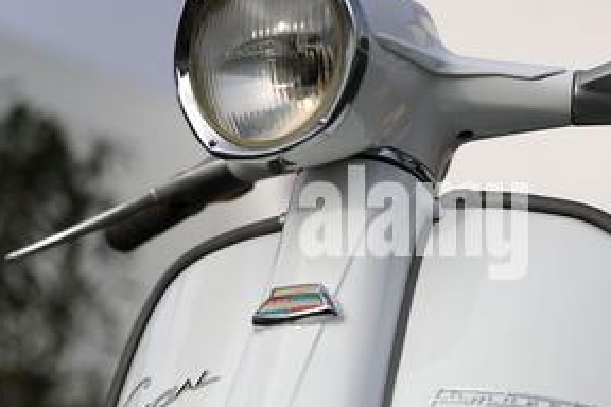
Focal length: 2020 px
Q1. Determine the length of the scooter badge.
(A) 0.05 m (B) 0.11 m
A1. A

